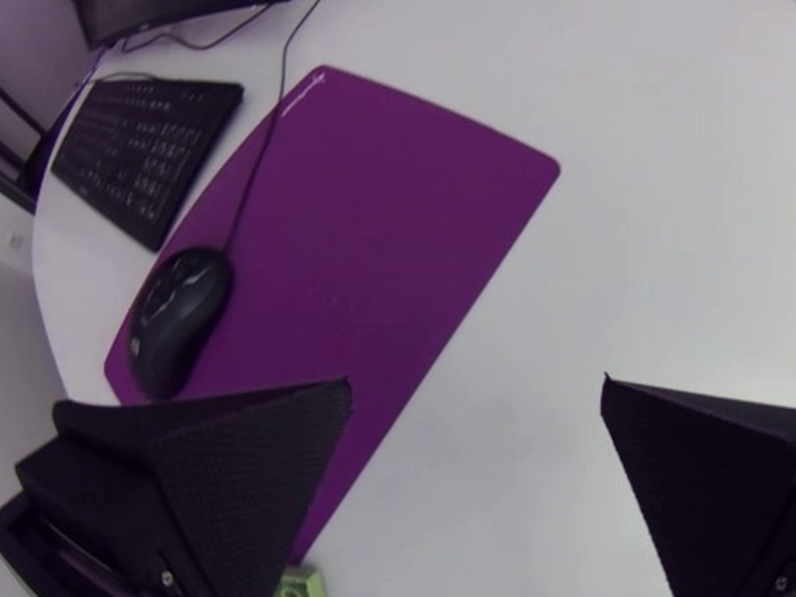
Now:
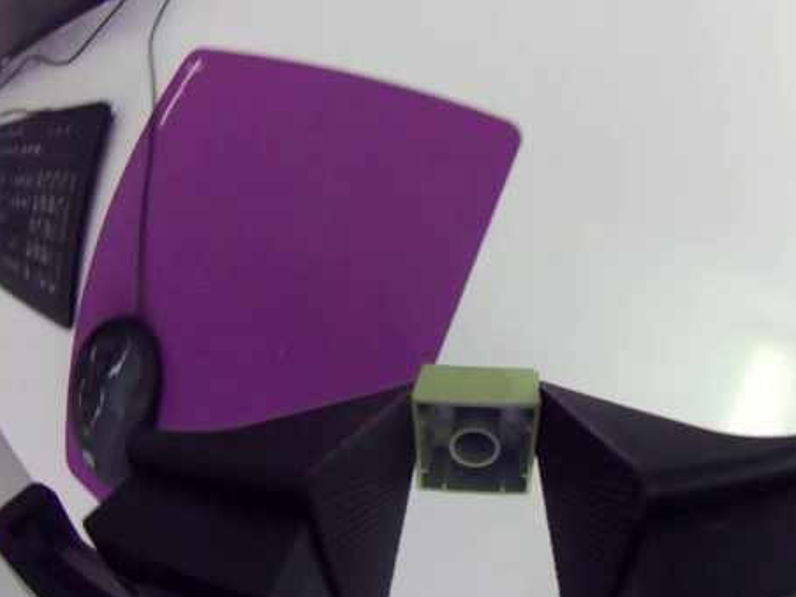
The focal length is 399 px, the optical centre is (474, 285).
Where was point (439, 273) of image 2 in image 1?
[474, 259]
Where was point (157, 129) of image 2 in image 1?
[279, 117]
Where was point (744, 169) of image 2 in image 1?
[752, 221]
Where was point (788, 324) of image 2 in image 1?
[785, 364]
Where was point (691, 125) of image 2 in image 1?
[706, 180]
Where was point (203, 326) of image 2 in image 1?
[277, 266]
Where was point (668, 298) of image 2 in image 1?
[665, 315]
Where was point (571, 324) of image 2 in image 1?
[574, 319]
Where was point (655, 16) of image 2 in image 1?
[690, 91]
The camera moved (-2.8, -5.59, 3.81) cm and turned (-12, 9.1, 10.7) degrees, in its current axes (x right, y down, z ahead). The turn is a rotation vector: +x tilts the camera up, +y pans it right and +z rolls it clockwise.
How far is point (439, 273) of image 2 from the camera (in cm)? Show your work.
Same point in image 1: (474, 259)
Lens distortion: small
Without the rotation = (474, 259) rotated by (12, -9.1, -10.7) degrees = (396, 179)
Disparity in y = 179 − 273 = -94 px
Pixels from centre = 179 − 285 = -106 px
Depth = (focal length × move down − pixels from centre × move ahead) / disparity = (399 × (-5.59) − (-106) × 3.81) / (-94) = (-2230.41 − (-403.86)) / (-94) = -1826.55 / (-94) = 19.4 cm
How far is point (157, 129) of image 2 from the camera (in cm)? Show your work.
Same point in image 1: (279, 117)
Lens distortion: too large to triangulate
Depth ≈ 19.3 cm
